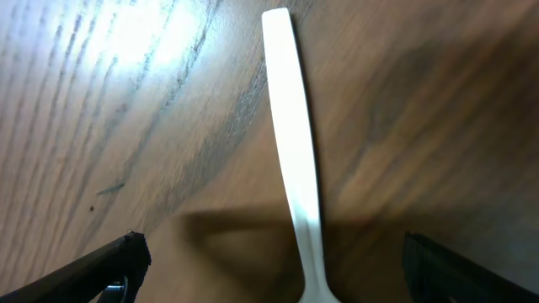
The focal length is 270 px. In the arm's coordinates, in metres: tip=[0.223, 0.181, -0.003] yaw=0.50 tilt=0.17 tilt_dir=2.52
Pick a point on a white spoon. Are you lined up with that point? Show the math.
White spoon: at (285, 82)
Spot straight below the gripper: (271, 230)
Error right in the image ≈ 0.004 m
Error up in the image ≈ 0.056 m
Image right, in the arm's axes = (cos(yaw), sin(yaw)) = (cos(0.50), sin(0.50)) = (0.878, 0.479)
Image up, in the arm's axes = (-sin(yaw), cos(yaw)) = (-0.479, 0.878)
Move = error right × image right + error up × image up = 0.004 × (0.878, 0.479) + 0.056 × (-0.479, 0.878) = (-0.023, 0.051) m
New position = tip + move = (0.223, 0.181) + (-0.023, 0.051) = (0.200, 0.232) m
Distance to move = √((-0.023)² + 0.051²) = 0.056 m
Lined up (within 0.02 m)? 0.056 ≥ 0.02, so no
